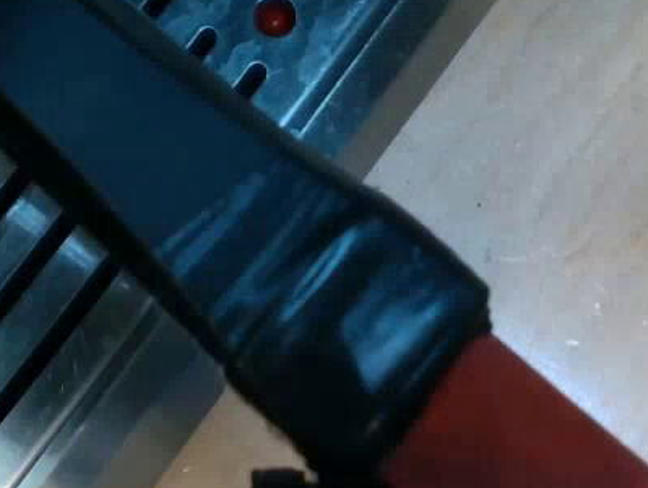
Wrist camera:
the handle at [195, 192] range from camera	108 millimeters.
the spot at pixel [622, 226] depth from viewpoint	308 millimeters.
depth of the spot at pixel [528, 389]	103 millimeters.
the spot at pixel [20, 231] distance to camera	242 millimeters.
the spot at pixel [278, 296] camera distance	104 millimeters.
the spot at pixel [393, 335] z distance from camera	102 millimeters.
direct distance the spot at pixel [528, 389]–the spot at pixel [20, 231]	170 millimeters.
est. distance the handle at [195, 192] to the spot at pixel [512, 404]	41 millimeters.
